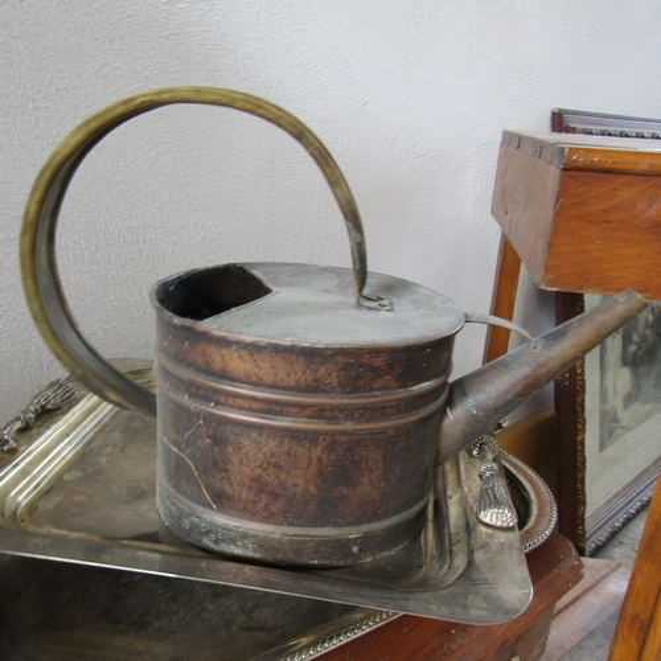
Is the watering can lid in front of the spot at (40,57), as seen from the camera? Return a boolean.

True

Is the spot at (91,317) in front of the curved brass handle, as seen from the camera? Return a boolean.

False

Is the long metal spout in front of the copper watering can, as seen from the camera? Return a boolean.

False

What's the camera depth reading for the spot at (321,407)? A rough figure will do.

0.59 meters

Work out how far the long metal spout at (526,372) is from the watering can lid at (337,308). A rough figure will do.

0.16 meters

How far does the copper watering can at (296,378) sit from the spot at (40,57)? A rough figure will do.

0.40 meters

